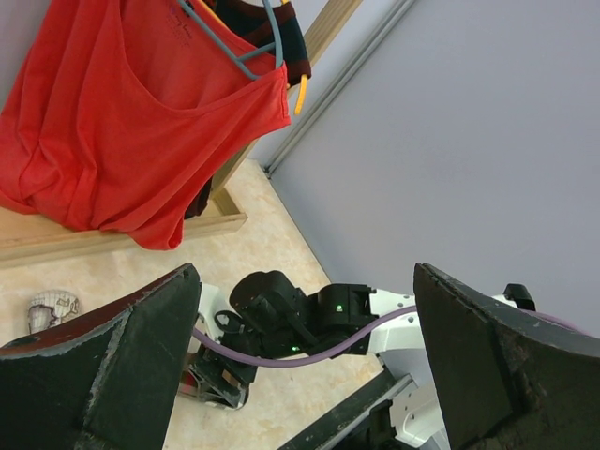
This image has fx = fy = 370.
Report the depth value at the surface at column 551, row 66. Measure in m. About 0.722m from the camera.
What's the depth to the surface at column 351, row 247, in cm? Maybe 102.8cm.
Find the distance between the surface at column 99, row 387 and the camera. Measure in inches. Its depth is about 3.1in.
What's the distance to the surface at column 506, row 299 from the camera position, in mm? The camera is 450mm from the surface at column 506, row 299.
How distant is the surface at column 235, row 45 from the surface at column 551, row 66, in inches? Around 25.7in.
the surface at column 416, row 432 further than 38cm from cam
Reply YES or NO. YES.
